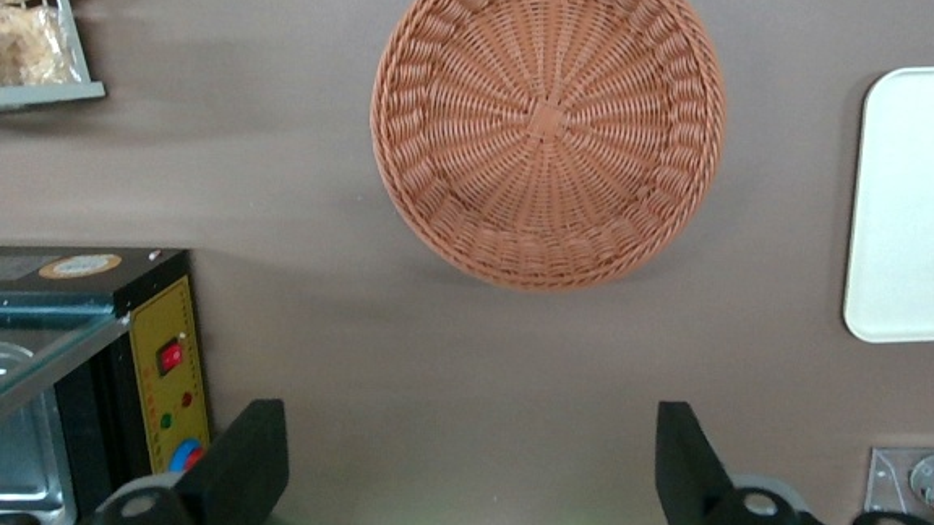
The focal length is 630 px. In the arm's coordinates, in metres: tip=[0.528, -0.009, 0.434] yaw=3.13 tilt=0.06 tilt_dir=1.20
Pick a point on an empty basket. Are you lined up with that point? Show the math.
Empty basket: at (547, 110)
Where the gripper would land: (516, 165)
Offset right in the image ≈ 0.028 m
Offset up in the image ≈ 0.048 m
Image right, in the arm's axes = (cos(yaw), sin(yaw)) = (cos(3.13), sin(3.13)) = (-1.000, 0.012)
Image up, in the arm's axes = (-sin(yaw), cos(yaw)) = (-0.012, -1.000)
Move = offset right × image right + offset up × image up = 0.028 × (-1.000, 0.012) + 0.048 × (-0.012, -1.000) = (-0.029, -0.048) m
Target = tip + move = (0.528, -0.009) + (-0.029, -0.048) = (0.499, -0.057) m
Length of the move = √((-0.029)² + (-0.048)²) = 0.056 m
Lined up (within 0.02 m)? 0.056 ≥ 0.02, so no
